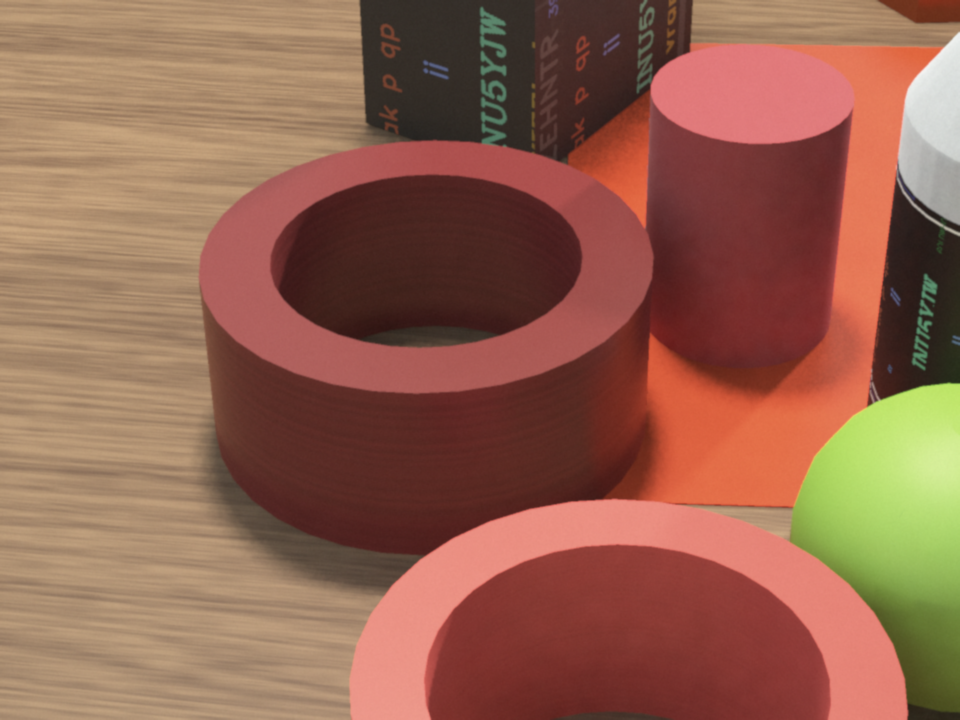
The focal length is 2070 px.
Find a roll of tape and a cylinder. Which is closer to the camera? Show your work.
Roll of tape: at (429, 410), depth ≈ 46.2 cm
Cylinder: at (745, 202), depth ≈ 51.5 cm
Depths: 46.2 < 51.5
Answer: roll of tape
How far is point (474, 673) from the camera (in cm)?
42.2
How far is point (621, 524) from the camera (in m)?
0.423
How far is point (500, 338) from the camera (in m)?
0.475
